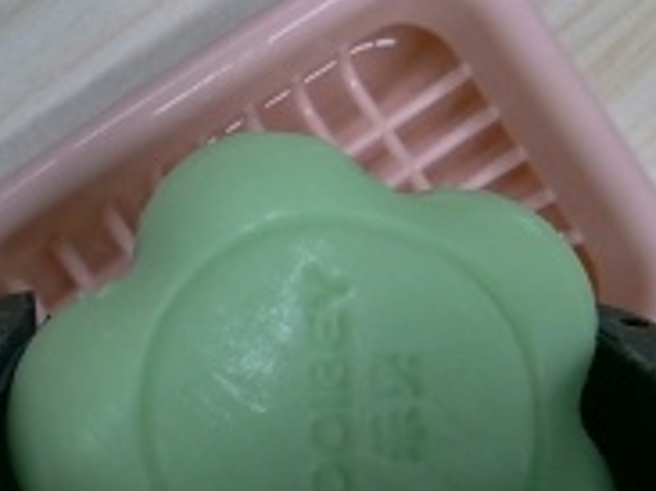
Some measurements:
1. Figure out whether pixel (281, 127) or pixel (317, 324) is nearer the camera. Tell me briefly.
Going with pixel (317, 324).
2. Which of pixel (600, 367) and the pink slatted soap dish at (467, 66) is the camera farther from? Tell me briefly.
The pink slatted soap dish at (467, 66).
3. Estimate depth: pixel (256, 112). I need it in centimeters. Tell me briefly.
Somewhere near 14.5 cm.
4. From where this photo was taken, how far away is pixel (116, 378)? I need it in centimeters. Tell me briefly.
It's roughly 7.0 cm from the lens.
5. From where the camera sits, does pixel (474, 446) lie nearer than pixel (614, 109)? (yes/no)
Yes.
6. Calculate the distance from pixel (256, 112) to the pink slatted soap dish at (467, 66). I need it in centimeters. Tell me briefly.
The distance is about 3.8 cm.
